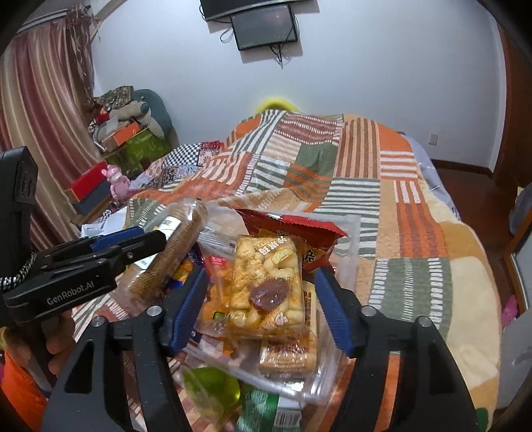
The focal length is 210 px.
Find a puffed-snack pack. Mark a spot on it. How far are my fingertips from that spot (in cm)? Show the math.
Where the fingertips would meet: at (261, 277), depth ≈ 12.9 cm
Puffed-snack pack: at (266, 286), depth ≈ 12.2 cm
Forward = object depth − fingertip depth = 12.2 − 12.9 = -0.7 cm
Right of the fingertips ≈ 0.3 cm
Down from the fingertips ≈ 0.4 cm
Distance = √(forward² + right² + down²) = √((-0.7)² + 0.3² + 0.4²) = 0.9 cm
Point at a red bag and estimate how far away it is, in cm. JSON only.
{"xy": [292, 233], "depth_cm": 15.3}
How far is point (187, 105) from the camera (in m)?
1.408
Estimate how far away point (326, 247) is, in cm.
15.4
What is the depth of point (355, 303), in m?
0.079
